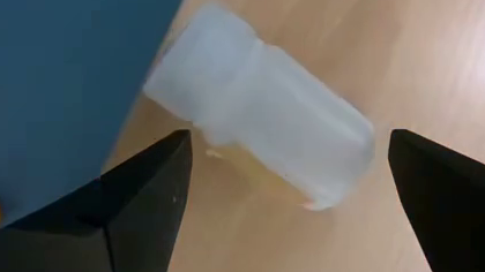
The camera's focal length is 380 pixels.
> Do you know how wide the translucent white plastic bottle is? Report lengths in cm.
2.9
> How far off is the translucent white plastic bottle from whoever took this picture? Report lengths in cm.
10.4
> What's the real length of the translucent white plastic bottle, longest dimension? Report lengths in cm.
6.4
